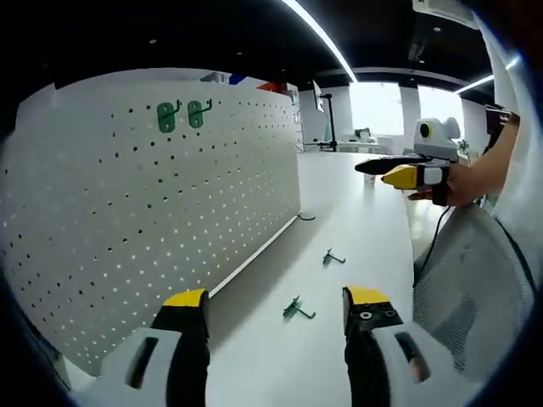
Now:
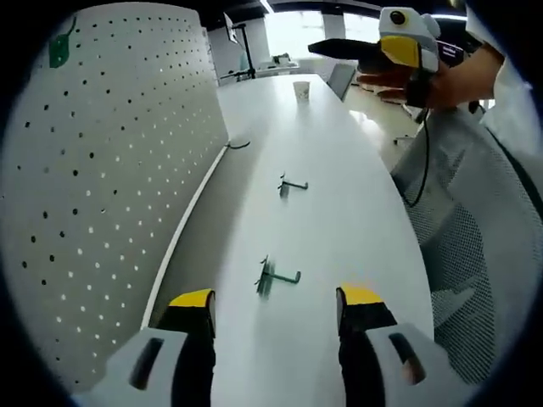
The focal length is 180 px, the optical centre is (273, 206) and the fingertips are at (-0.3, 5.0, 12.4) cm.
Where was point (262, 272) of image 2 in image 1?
[291, 304]
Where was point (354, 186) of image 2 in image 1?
[379, 268]
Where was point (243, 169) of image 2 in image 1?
[304, 238]
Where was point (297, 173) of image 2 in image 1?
[341, 250]
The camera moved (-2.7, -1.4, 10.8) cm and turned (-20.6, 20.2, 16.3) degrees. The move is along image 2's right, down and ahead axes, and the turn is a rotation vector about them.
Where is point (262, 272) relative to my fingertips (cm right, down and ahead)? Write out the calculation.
Match in image 1: (291, 304)
Lens distortion: too large to triangulate
Depth by eye ~ 18.1 cm
Right of the camera ~ -1.2 cm
Down from the camera ~ 6.9 cm
From the fingertips = (right, down, depth) - fingertips = (-1.2, 6.9, 18.1) - (-0.3, 5.0, 12.4) = (-0.9, 1.9, 5.7) cm
Between the fingers? no
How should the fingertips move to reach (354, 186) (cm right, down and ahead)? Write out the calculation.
Match in image 1: (379, 268)
Lens distortion: too large to triangulate
Depth by eye ~ 27.4 cm
Right of the camera ~ 13.2 cm
Down from the camera ~ -3.4 cm
From the fingertips = (right, down, depth) - fingertips = (13.2, -3.4, 27.4) - (-0.3, 5.0, 12.4) = (13.5, -8.4, 15.0) cm
Between the fingers? no
